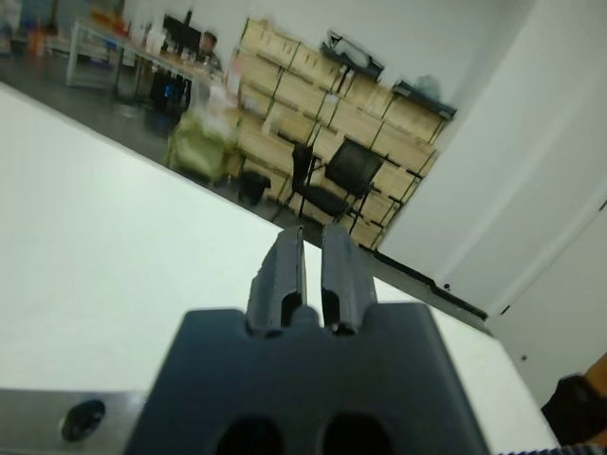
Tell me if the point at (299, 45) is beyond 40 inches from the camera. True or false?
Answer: true
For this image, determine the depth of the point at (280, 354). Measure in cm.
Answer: 5.4 centimeters
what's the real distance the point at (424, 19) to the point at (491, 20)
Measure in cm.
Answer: 54.6 centimeters
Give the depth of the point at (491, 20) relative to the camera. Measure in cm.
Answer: 228.5 centimeters
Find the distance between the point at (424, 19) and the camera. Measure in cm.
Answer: 238.4 centimeters
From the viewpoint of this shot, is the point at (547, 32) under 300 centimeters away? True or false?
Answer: true
